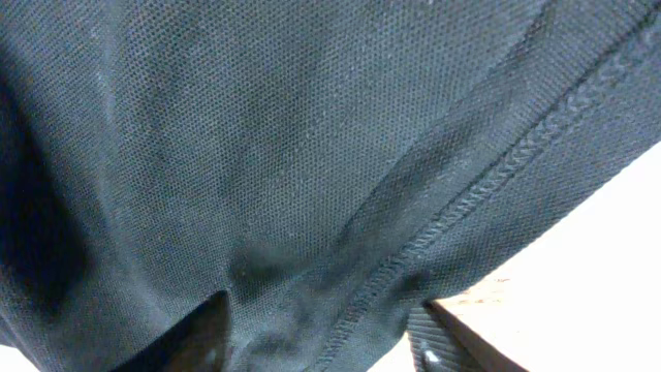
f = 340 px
The distance from the fingertips to the dark fabric at (308, 155) is 46 mm.
